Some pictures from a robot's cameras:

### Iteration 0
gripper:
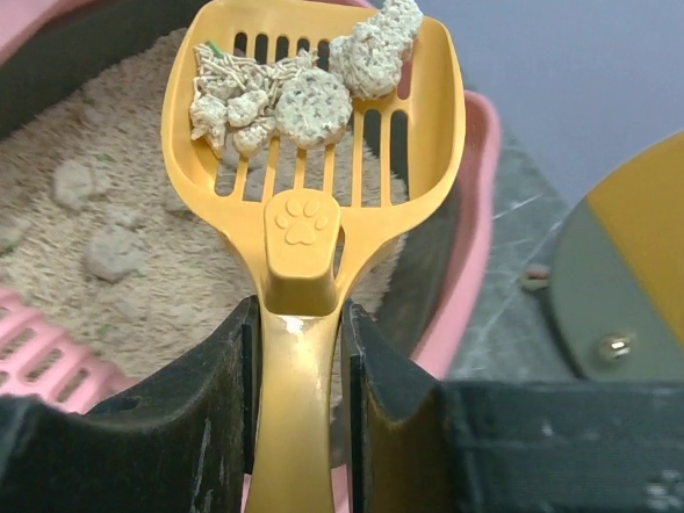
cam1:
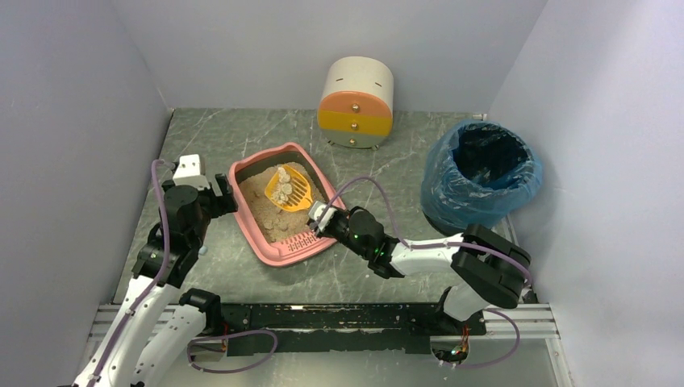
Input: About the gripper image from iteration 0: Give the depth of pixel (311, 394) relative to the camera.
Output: 4.9 inches.
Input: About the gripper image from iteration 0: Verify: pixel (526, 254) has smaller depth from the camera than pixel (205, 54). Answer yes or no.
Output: No.

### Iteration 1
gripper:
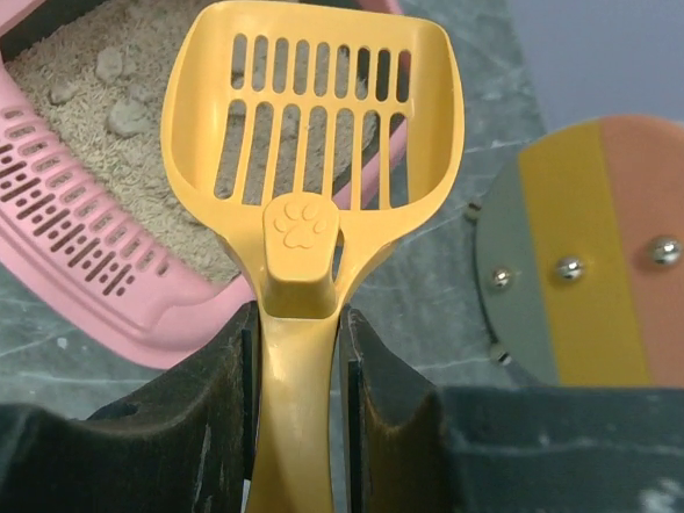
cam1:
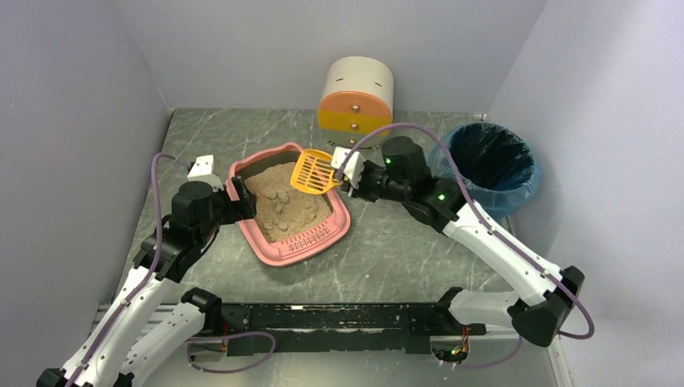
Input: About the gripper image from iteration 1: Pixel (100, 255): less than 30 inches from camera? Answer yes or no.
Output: Yes.
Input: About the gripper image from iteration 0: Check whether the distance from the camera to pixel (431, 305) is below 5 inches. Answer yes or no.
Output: No.
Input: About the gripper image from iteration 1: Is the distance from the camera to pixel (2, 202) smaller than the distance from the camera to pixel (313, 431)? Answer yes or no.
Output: No.
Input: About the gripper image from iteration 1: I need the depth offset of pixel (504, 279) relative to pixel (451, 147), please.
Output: 12.0 inches.
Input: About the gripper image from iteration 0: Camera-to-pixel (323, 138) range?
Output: 7.4 inches.
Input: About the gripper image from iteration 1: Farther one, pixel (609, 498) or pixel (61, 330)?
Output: Pixel (61, 330).
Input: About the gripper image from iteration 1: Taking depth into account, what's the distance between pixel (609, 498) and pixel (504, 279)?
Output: 18.2 inches.
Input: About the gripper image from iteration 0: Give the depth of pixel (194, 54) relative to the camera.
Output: 7.3 inches.
